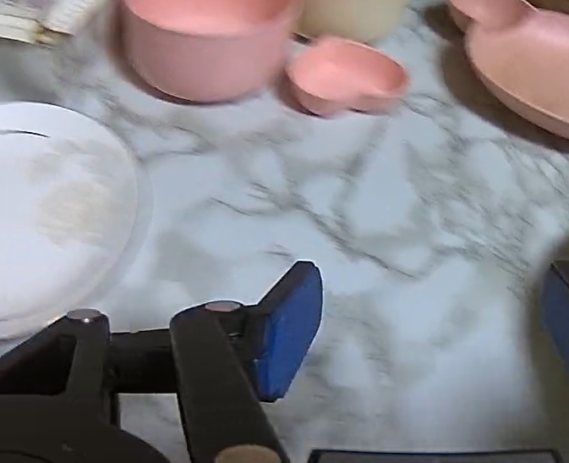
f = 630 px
Q1. camera to the surface at (536, 168) distance pls
Measure in inches.
A1. 14.6 inches.

Q2. Is the separation between the surface at (291, 423) and the camera under 20 inches?
A2. Yes.

Q3. How far off is the surface at (317, 442) from whoever took this picture (inches)?
A3. 9.7 inches.

Q4. What's the z-distance of the surface at (550, 228) from the camera (inches)?
A4. 13.3 inches.

Q5. What's the 3D distance the surface at (499, 61) to the surface at (536, 168) (inches)?
A5. 4.3 inches.

Q6. How far from the camera would you say the surface at (388, 212) is (inches)?
A6. 13.2 inches.

Q7. Let me know the depth of the surface at (499, 61). Measure in inches.
A7. 17.2 inches.

